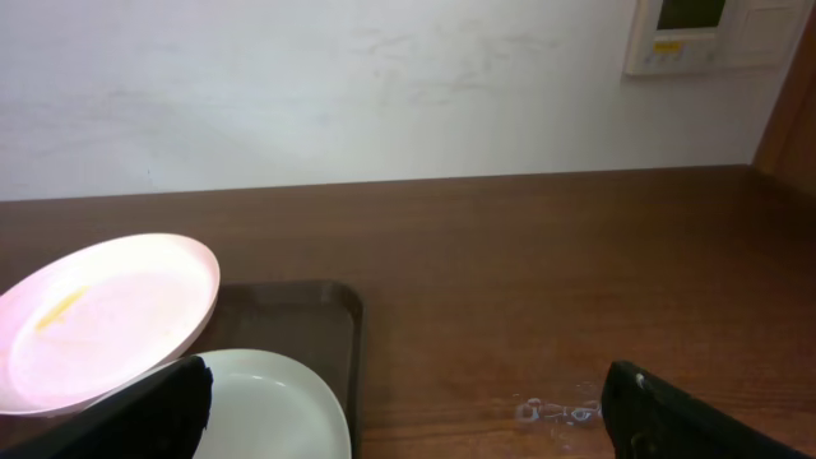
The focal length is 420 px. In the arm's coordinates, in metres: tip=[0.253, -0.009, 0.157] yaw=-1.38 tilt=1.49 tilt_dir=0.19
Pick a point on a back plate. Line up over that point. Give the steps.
Back plate: pixel (103, 320)
Going straight down, the gripper lands: below the picture
Gap right in the picture ≈ -0.278 m
Gap up in the picture ≈ 0.213 m
Picture right, in the arm's axes = (cos(yaw), sin(yaw)) = (cos(-1.38), sin(-1.38)) = (0.190, -0.982)
Picture up, in the arm's axes = (-sin(yaw), cos(yaw)) = (0.982, 0.190)
Move = gap right × picture right + gap up × picture up = -0.278 × (0.190, -0.982) + 0.213 × (0.982, 0.190) = (0.156, 0.313) m
Target = tip + move = (0.253, -0.009) + (0.156, 0.313) = (0.409, 0.304) m
Length of the move = √(0.156² + 0.313²) = 0.350 m
Already lined up (within 0.02 m)? 0.350 ≥ 0.02, so no
